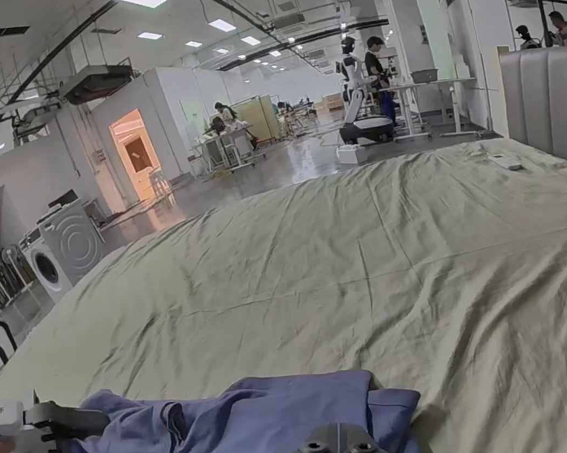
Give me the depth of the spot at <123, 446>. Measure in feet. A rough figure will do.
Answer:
The depth is 1 foot.
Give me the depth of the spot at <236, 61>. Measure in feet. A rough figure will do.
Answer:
The depth is 24 feet.
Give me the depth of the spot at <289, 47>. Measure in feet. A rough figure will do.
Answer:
The depth is 23 feet.
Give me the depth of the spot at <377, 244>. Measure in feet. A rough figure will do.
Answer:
The depth is 2 feet.
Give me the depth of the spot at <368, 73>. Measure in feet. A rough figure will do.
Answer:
The depth is 13 feet.
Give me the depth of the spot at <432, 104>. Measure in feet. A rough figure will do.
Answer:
The depth is 16 feet.
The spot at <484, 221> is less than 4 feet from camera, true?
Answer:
Yes.
